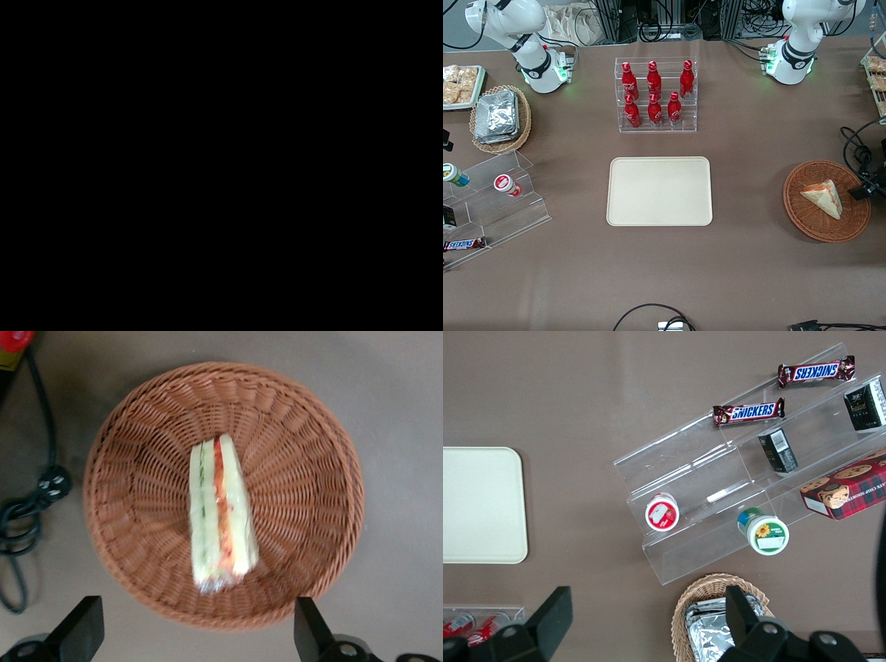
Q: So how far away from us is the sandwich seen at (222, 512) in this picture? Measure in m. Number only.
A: 0.30
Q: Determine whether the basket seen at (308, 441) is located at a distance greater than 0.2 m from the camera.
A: Yes.
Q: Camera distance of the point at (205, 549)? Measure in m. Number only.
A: 0.29
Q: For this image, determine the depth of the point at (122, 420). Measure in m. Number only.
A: 0.33
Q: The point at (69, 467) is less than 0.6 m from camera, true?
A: Yes.
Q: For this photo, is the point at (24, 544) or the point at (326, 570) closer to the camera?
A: point at (326, 570)
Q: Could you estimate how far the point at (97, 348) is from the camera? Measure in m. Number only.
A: 0.36
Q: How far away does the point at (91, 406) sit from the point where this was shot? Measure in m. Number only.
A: 0.38
